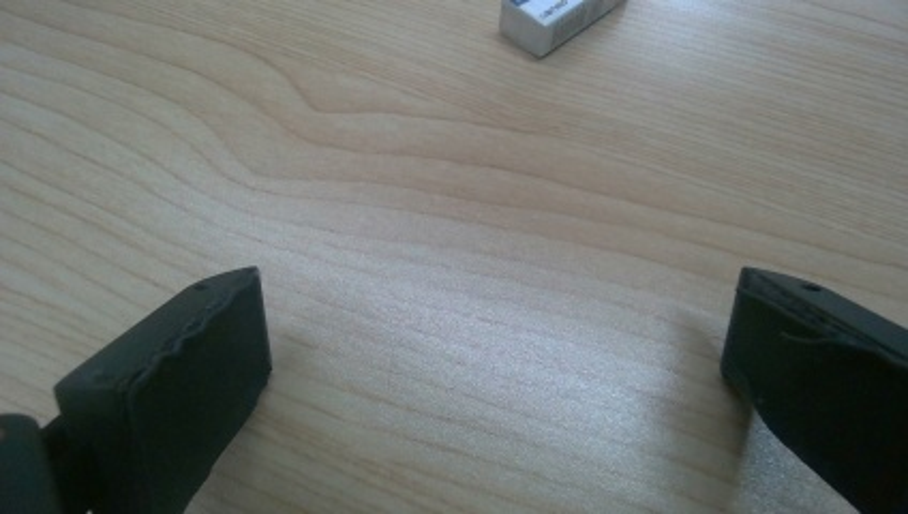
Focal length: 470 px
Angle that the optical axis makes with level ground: 64 degrees
